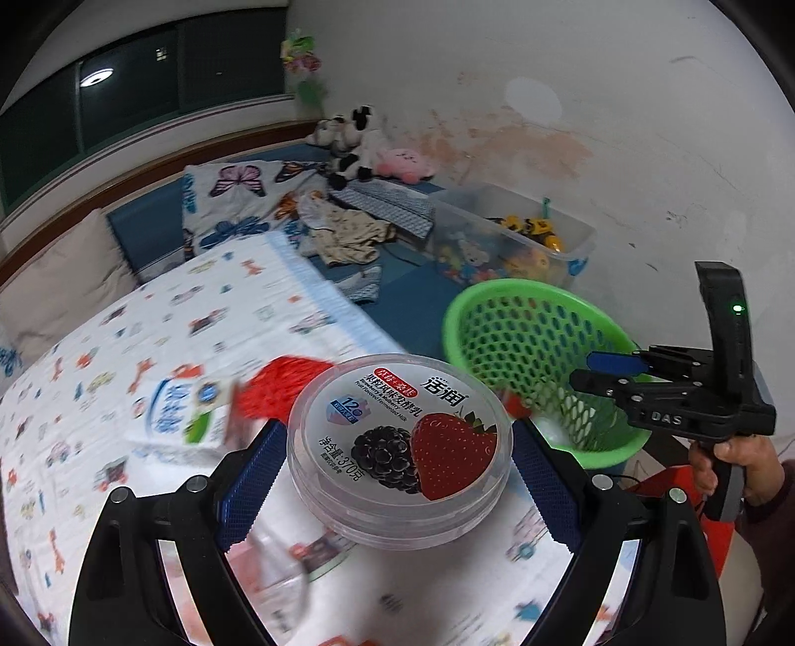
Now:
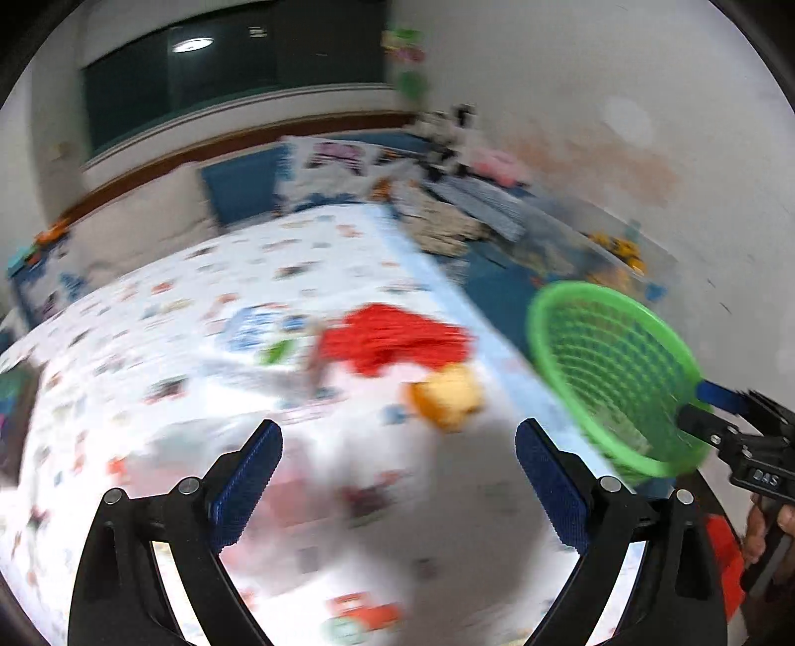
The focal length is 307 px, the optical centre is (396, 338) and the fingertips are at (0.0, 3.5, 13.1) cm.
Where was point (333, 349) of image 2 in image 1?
[250, 411]
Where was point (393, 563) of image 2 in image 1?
[361, 603]
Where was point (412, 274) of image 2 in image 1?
[319, 306]
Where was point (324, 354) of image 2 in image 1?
[241, 418]
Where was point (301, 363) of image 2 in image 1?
[219, 437]
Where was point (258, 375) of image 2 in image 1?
[188, 453]
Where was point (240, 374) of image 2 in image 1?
[172, 453]
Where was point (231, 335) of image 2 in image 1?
[155, 415]
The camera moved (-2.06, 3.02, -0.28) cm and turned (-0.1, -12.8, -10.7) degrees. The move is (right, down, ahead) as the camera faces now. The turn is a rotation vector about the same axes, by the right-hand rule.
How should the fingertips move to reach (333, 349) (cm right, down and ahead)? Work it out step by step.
Match in image 1: (250, 411)
Lens distortion: too large to triangulate
Estimated depth ≈ 22.7 cm
Right of the camera = (x - centre x) · depth / focal length = (333 - 396) · 22.7 / 307 = -4.7 cm
Down from the camera = (y - centre y) · depth / focal length = (349 - 338) · 22.7 / 307 = 0.8 cm
Offset = (right, down, depth) - fingertips = (-4.7, 0.8, 22.7) - (0.0, 3.5, 13.1) = (-4.7, -2.7, 9.6) cm
Between the fingers? no
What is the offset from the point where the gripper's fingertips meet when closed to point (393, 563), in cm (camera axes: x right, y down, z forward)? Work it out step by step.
Match in image 1: (361, 603)
Lens distortion: too large to triangulate
Estimated depth ≈ 14.7 cm
Right of the camera ≈ -0.2 cm
Down from the camera ≈ 13.4 cm
Offset = (right, down, depth) - fingertips = (-0.2, 13.4, 14.7) - (0.0, 3.5, 13.1) = (-0.2, 9.9, 1.6) cm
Between the fingers? no
